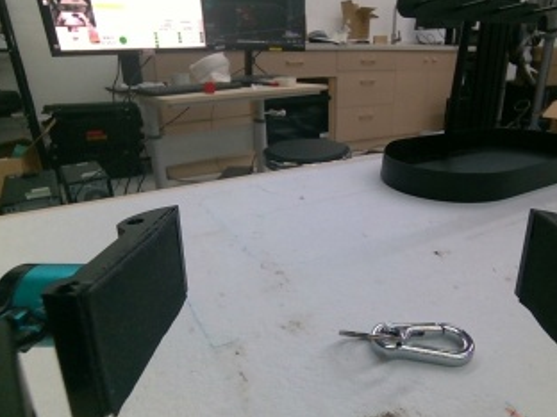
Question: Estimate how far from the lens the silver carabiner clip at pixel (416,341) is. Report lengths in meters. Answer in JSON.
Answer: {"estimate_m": 0.195}

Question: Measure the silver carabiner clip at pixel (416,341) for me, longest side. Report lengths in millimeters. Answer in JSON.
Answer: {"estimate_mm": 65}

